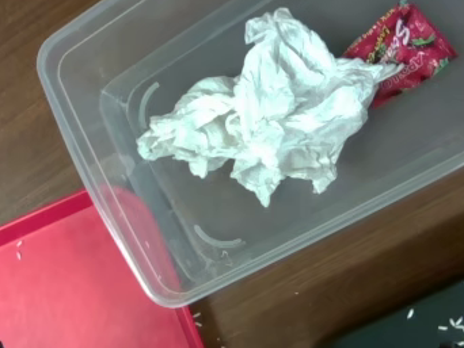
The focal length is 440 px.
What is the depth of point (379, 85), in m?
0.31
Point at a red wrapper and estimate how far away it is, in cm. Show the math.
Pixel: (402, 46)
Opposite edges: (373, 26), (419, 83)
Size in pixels = sqrt((419 - 373)**2 + (83 - 26)**2) = 73 px
True size ~ 5.2 cm
Distance = focal length * true size / size in pixels = 440 * 5.2 / 73 = 31.3 cm
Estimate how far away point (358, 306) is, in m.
0.33
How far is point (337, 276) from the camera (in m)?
0.33
